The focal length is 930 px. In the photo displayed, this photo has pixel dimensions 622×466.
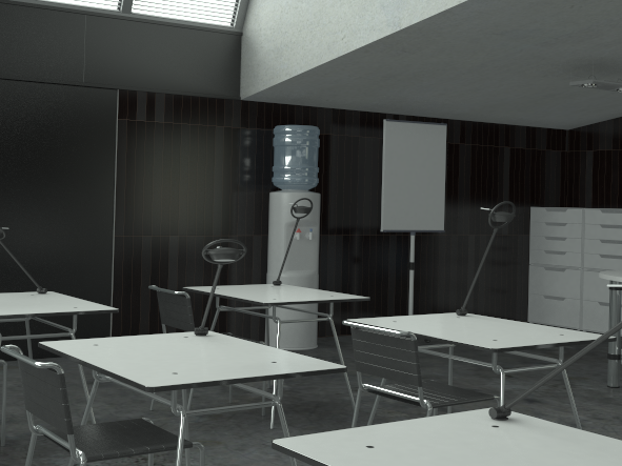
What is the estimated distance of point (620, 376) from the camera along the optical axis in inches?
263

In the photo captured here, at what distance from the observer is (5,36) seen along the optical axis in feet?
20.9

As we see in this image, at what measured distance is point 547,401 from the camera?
5748mm

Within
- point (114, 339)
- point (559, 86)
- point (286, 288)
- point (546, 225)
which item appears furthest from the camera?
point (546, 225)

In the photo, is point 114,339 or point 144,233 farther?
point 144,233

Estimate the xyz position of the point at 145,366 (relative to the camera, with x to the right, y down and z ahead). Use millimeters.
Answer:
(-512, 413, 2889)

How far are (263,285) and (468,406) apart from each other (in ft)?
4.61

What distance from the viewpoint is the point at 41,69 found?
6.54 m

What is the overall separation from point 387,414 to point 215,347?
219cm

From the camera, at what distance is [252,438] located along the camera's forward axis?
15.3 feet

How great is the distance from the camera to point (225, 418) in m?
5.05

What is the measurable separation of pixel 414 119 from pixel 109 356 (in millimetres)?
5962

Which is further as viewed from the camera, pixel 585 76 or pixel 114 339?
pixel 585 76

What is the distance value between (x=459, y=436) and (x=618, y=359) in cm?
439

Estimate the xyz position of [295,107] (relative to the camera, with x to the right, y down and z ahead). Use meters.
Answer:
(-0.13, -1.06, 7.83)

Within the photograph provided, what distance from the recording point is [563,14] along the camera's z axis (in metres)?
5.88

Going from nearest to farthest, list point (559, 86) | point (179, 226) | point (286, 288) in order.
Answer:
point (286, 288)
point (179, 226)
point (559, 86)

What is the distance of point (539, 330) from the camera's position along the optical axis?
3.98 m

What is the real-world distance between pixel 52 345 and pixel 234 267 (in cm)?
432

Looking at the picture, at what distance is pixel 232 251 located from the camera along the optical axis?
3093 mm

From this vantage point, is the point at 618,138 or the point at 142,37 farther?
the point at 618,138

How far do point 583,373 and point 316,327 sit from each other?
2054 mm

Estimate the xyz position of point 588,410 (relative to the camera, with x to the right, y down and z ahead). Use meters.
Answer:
(1.60, 1.02, 5.52)
